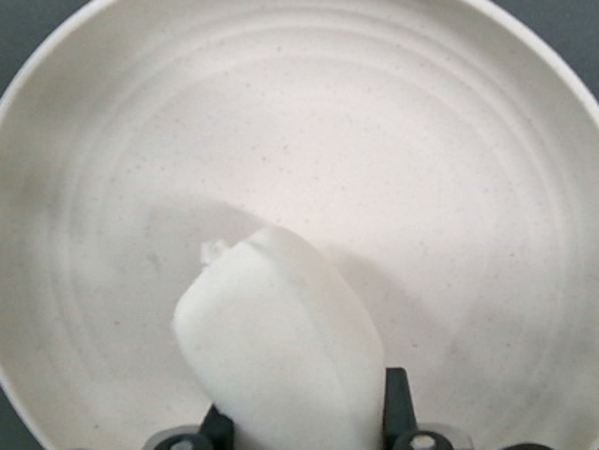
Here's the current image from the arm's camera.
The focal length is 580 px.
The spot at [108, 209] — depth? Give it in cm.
19.2
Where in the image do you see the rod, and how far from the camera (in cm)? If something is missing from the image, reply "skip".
skip
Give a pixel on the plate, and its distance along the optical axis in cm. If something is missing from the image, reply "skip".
[499, 142], 16.6 cm
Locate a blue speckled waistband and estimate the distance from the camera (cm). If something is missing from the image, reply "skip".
skip
